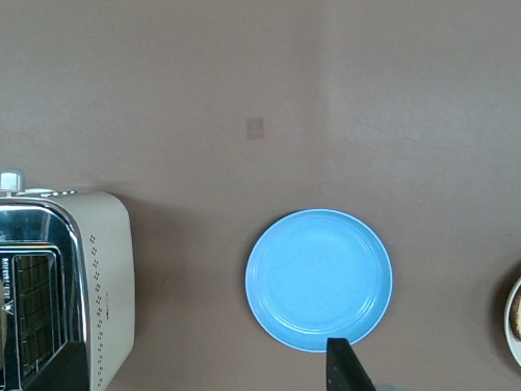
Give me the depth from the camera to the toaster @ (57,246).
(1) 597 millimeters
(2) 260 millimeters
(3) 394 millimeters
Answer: (3) 394 millimeters
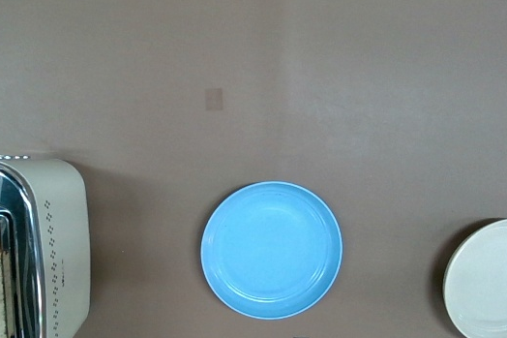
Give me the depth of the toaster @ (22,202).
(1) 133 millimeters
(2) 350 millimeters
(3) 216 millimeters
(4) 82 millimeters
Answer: (2) 350 millimeters
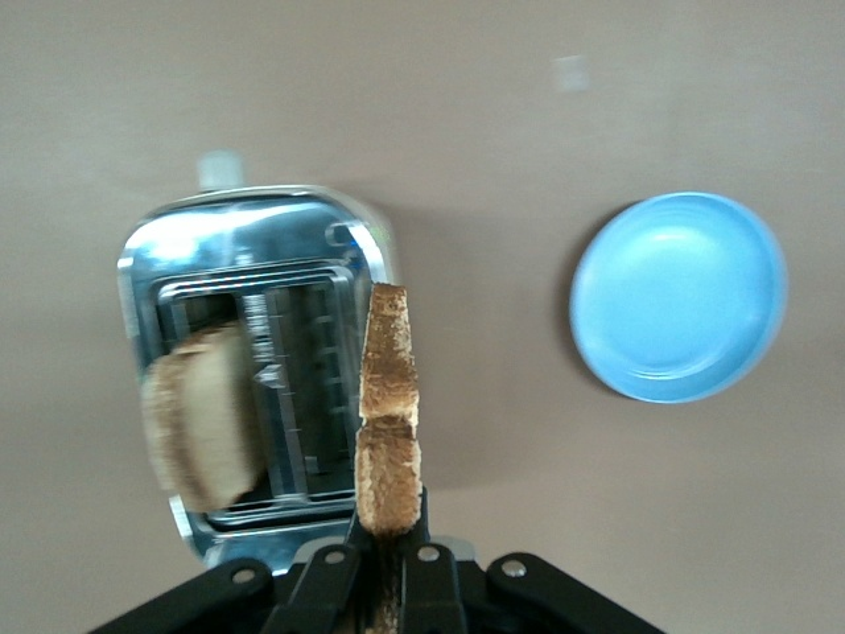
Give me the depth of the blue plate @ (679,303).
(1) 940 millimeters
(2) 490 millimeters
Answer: (2) 490 millimeters
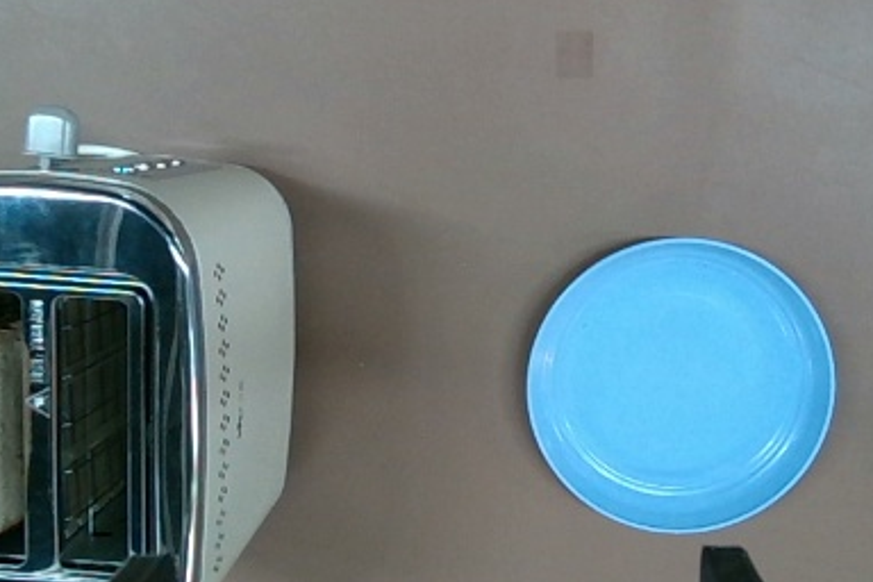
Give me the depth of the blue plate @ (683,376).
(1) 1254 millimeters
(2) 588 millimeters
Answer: (2) 588 millimeters
